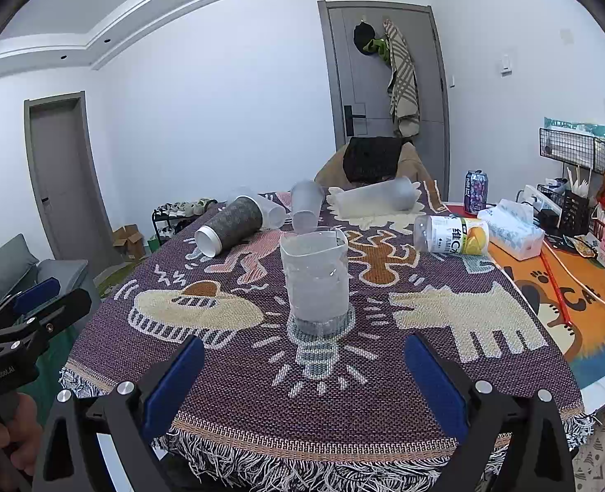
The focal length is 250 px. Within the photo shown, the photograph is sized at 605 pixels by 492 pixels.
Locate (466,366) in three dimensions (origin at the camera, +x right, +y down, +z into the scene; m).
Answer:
(0.162, 0.116, 0.189)

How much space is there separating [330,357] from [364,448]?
4.06 inches

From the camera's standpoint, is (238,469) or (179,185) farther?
(179,185)

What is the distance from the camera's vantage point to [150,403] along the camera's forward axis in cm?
5.9

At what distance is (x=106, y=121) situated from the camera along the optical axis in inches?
72.66

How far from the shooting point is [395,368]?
0.690 ft

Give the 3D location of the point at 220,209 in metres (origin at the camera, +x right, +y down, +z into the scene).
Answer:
(-0.236, -0.108, 0.702)

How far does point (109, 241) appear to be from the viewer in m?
2.29

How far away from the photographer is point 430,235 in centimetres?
37.1

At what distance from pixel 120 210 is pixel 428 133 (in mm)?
3099

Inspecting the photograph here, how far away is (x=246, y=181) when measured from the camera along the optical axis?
79.51 inches

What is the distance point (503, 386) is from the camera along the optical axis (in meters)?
0.15

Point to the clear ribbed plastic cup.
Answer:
[315, 283]

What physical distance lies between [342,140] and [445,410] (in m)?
1.92

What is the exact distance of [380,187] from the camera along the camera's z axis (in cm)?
57.6

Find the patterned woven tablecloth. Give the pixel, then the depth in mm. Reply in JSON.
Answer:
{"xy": [385, 375], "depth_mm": 204}

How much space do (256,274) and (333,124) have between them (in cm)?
167.4

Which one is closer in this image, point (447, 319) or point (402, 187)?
point (447, 319)

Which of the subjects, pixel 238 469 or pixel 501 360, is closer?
pixel 238 469
